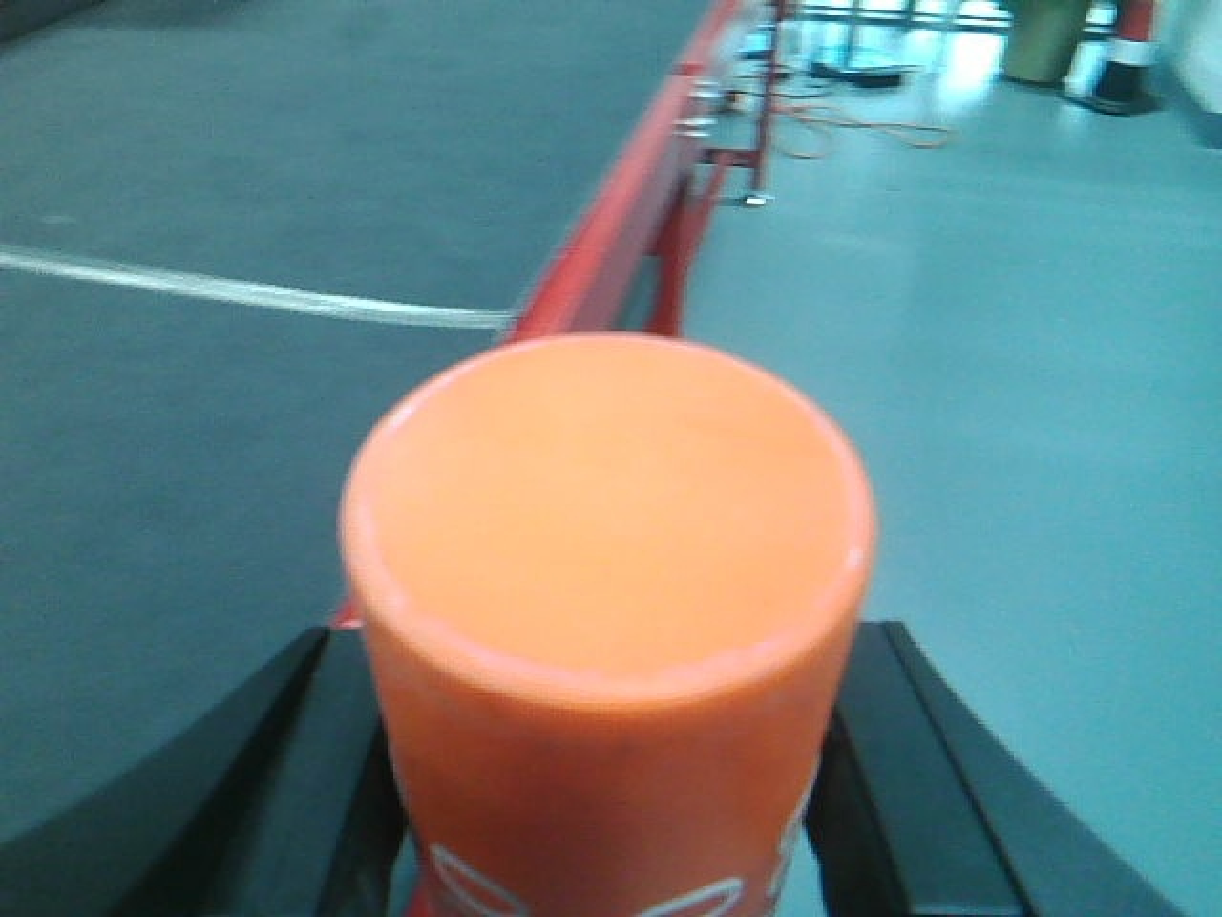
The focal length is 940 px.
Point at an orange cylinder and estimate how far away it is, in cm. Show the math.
Position in the image: (608, 533)
Edges: (365, 625), (854, 625)
Span in the image = 854 - 365 = 489 px
Physical span ≈ 4.1 cm
Distance = focal length × physical span / span in the image = 940 × 4.1 / 489 = 7.9 cm
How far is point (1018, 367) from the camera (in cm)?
204.0
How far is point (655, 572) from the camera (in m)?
0.08
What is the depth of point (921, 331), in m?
2.16
